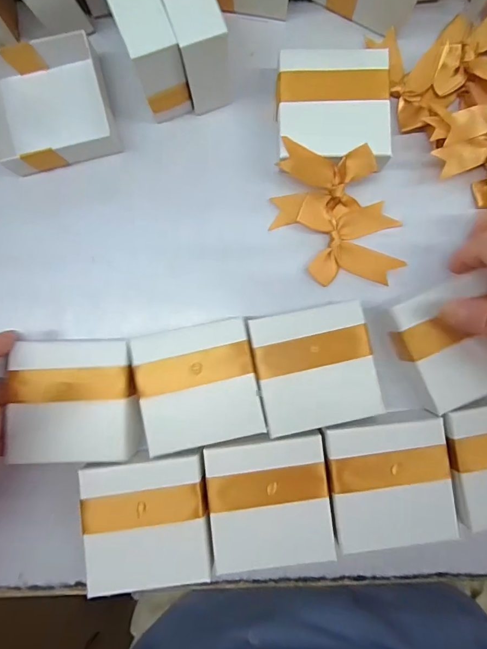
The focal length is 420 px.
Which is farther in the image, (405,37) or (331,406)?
(405,37)

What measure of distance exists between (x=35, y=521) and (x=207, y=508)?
115 millimetres

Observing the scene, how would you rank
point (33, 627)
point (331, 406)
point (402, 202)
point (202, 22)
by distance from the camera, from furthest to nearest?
point (33, 627), point (402, 202), point (331, 406), point (202, 22)

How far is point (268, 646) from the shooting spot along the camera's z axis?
0.988 ft

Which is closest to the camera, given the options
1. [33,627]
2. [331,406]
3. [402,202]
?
[331,406]

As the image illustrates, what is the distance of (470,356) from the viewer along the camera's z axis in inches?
9.75

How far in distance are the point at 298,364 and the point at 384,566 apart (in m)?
0.142

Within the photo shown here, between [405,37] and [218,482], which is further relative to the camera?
[405,37]

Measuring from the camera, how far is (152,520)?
0.253 metres

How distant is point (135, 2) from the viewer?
20.3 centimetres

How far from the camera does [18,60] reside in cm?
26.3

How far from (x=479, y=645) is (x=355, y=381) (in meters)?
0.231

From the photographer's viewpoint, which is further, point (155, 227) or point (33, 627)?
point (33, 627)

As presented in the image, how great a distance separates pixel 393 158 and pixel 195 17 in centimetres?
15.2

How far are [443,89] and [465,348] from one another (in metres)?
0.171

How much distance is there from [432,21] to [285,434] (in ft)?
1.001

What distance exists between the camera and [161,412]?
0.250 m

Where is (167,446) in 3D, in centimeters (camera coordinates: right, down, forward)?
(-4.3, 7.0, 25.0)

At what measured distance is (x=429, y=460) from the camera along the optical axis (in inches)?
9.79

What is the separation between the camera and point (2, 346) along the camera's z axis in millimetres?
247

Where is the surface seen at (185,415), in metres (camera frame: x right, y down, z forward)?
(-0.033, 0.053, 0.250)

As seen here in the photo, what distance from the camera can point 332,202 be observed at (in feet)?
0.877

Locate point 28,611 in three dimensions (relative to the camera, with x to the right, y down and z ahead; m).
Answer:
(-0.303, 0.404, 0.643)
